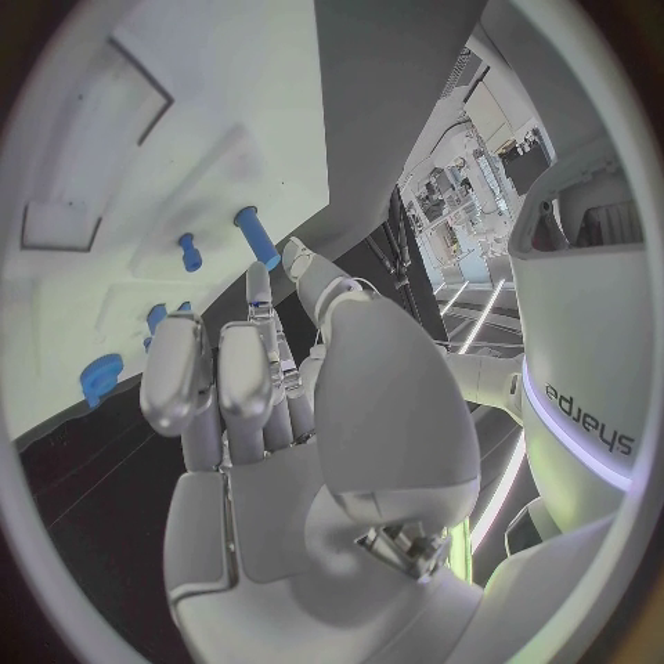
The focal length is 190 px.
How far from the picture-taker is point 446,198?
98.38 inches

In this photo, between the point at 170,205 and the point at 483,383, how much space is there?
520 mm

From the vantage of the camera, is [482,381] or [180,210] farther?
[482,381]

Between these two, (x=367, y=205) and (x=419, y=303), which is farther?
(x=419, y=303)

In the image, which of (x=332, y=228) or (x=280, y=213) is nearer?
(x=280, y=213)

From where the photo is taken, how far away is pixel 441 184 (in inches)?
96.85

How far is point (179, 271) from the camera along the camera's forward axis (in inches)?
5.09

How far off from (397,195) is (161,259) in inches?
25.28

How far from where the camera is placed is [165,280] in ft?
0.401

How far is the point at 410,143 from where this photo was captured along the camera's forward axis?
182 mm

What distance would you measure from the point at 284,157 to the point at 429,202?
3644mm

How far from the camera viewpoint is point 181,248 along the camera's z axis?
11.1 cm

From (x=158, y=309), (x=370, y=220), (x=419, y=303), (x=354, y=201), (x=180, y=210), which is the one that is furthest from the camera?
(x=419, y=303)

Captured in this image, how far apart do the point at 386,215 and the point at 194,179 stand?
579 millimetres

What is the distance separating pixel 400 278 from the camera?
0.643 metres

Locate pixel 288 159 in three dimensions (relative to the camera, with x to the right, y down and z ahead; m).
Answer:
(-0.027, -0.101, 0.114)

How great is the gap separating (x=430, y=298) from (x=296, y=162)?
144.8 cm

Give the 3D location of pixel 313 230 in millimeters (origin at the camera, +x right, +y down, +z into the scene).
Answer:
(-19, -127, 277)

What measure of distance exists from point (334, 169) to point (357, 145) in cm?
3.0

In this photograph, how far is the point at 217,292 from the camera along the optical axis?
22.8 centimetres

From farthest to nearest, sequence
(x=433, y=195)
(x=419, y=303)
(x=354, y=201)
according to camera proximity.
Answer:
(x=433, y=195) > (x=419, y=303) > (x=354, y=201)

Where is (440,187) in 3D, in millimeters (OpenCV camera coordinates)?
(1973, -1978, 2491)

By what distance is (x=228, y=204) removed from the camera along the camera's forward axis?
0.112 m
